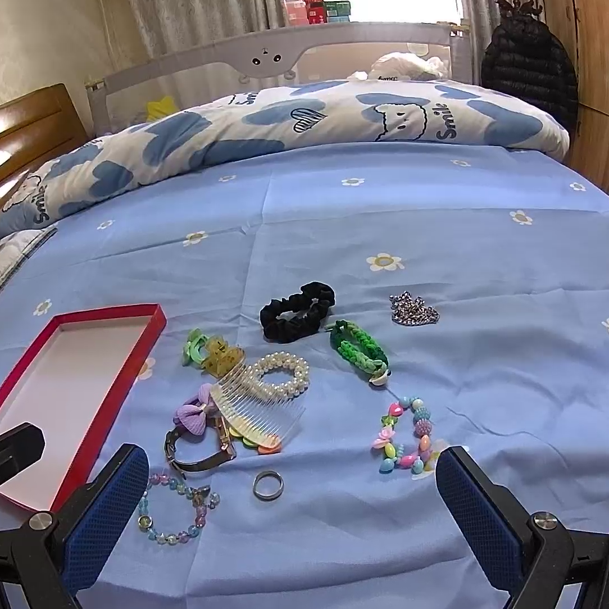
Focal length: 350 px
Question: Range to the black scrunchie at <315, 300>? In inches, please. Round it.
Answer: 15 inches

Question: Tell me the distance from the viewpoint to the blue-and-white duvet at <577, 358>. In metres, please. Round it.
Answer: 0.27 metres

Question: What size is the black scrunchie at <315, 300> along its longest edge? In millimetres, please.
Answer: 86 millimetres

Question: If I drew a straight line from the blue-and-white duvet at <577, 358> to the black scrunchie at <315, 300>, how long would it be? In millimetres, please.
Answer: 303 millimetres

